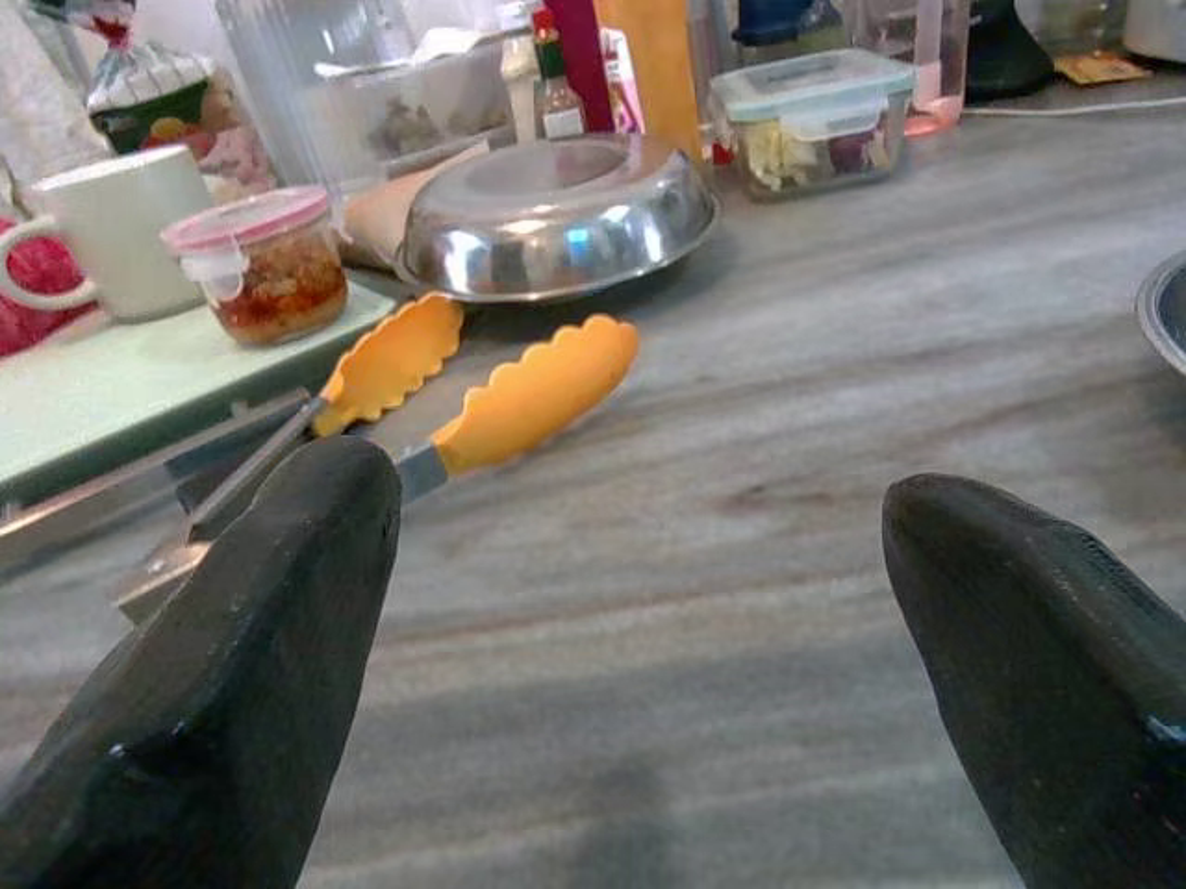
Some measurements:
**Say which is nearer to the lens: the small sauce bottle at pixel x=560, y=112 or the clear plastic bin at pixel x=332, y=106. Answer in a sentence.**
Looking at the small sauce bottle at pixel x=560, y=112 and the clear plastic bin at pixel x=332, y=106, the camera sits closer to the small sauce bottle.

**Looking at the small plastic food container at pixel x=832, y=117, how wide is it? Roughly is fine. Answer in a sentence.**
The real-world width of the small plastic food container at pixel x=832, y=117 is close to 103mm.

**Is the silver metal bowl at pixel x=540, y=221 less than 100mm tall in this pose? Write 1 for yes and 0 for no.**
1

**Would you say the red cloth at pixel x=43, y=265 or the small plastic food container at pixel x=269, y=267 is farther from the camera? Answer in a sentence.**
Of the red cloth at pixel x=43, y=265 and the small plastic food container at pixel x=269, y=267, the camera is farther from the red cloth.

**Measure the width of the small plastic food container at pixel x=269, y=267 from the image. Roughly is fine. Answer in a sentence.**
A gripper closing on the small plastic food container at pixel x=269, y=267 needs an opening of about 62mm.

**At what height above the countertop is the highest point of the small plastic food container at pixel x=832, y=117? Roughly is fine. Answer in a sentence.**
Measured up from the countertop, the highest point of the small plastic food container at pixel x=832, y=117 is at 61mm.

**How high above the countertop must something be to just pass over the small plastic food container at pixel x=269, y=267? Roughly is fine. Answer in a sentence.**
Measured up from the countertop, the highest point of the small plastic food container at pixel x=269, y=267 is at 74mm.

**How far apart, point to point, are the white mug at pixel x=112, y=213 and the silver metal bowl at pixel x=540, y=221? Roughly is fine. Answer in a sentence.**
The 3D distance between the white mug at pixel x=112, y=213 and the silver metal bowl at pixel x=540, y=221 comes to 251mm.

